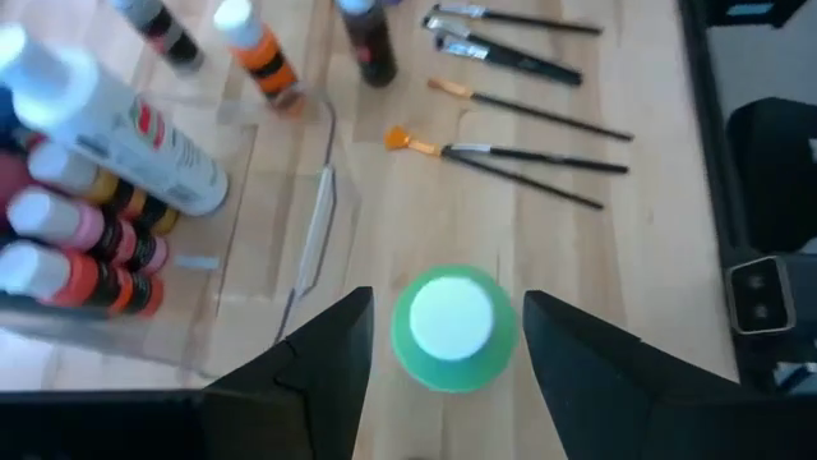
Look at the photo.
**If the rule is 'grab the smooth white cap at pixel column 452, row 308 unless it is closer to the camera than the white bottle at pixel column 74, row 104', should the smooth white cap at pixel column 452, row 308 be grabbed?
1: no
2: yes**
1: no

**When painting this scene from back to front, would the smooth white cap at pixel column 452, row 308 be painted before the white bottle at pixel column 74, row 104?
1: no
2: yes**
1: no

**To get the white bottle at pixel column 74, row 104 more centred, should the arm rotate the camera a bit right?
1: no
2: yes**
1: no

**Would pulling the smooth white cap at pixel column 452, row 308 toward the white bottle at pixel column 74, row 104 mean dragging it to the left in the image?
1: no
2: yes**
2: yes

